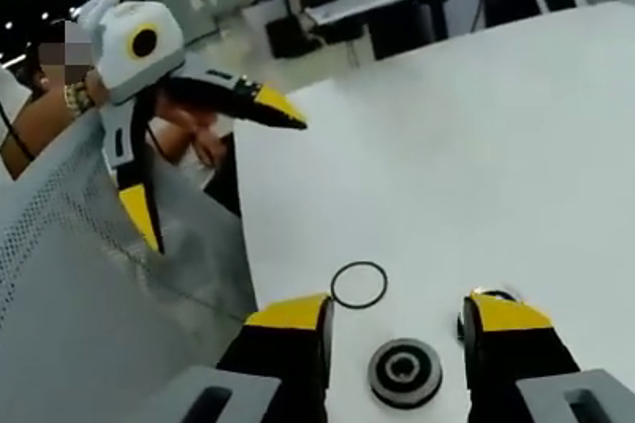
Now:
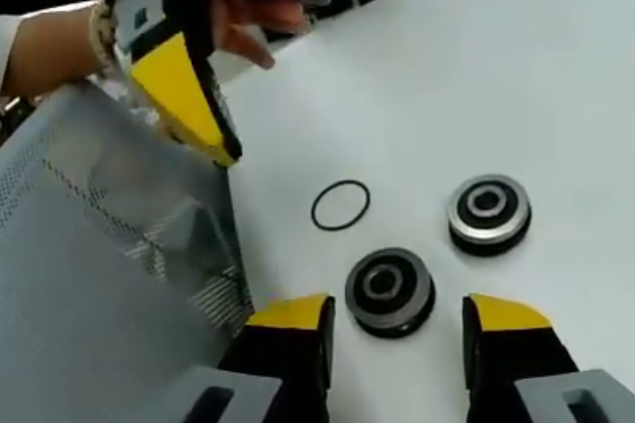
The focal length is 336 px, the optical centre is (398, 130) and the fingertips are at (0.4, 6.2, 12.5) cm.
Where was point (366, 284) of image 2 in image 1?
[388, 367]
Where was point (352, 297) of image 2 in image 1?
[374, 374]
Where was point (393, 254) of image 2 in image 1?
[411, 344]
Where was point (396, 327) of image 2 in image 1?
[412, 402]
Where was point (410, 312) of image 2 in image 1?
[425, 392]
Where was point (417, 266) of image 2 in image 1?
[431, 356]
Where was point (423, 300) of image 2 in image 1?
[435, 381]
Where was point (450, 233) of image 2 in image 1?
[457, 327]
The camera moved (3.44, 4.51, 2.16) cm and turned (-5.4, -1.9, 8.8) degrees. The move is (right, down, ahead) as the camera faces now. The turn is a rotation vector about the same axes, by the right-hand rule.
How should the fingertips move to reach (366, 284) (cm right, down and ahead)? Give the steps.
Match in image 1: (388, 367)
Lens distortion: too large to triangulate
Depth by eye ≈ 14.5 cm
Right of the camera ≈ -1.5 cm
Down from the camera ≈ 7.2 cm
Offset = (right, down, depth) − fingertips = (-1.5, 7.2, 14.5) − (0.4, 6.2, 12.5) = (-1.9, 1.0, 2.0) cm
Between the fingers? no
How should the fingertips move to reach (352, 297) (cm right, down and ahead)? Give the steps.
Match in image 1: (374, 374)
Lens distortion: too large to triangulate
Depth by eye ≈ 14.4 cm
Right of the camera ≈ -2.2 cm
Down from the camera ≈ 7.8 cm
Offset = (right, down, depth) − fingertips = (-2.2, 7.8, 14.4) − (0.4, 6.2, 12.5) = (-2.6, 1.6, 1.9) cm
Between the fingers? no
